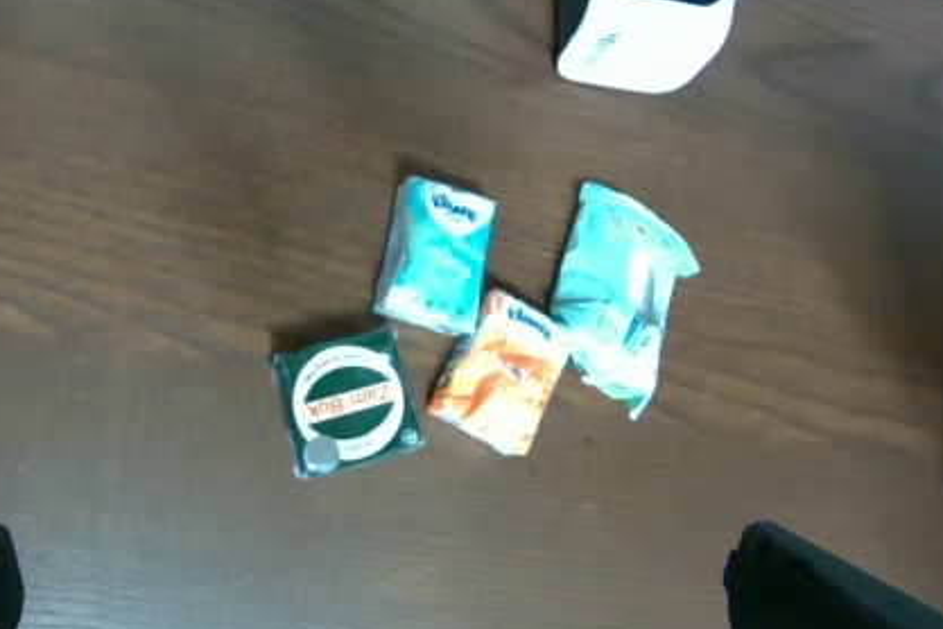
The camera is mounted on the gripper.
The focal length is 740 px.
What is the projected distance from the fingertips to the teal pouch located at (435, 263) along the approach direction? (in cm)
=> Around 27.6 cm.
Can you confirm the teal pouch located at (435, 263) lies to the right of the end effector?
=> Yes.
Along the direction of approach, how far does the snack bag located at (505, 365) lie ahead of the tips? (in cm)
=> Around 25.6 cm.
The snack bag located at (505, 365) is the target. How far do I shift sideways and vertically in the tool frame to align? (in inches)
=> Right by 2.8 in, down by 4.8 in.
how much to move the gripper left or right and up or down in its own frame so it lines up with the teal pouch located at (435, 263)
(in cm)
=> Right by 3.4 cm, down by 7.3 cm.
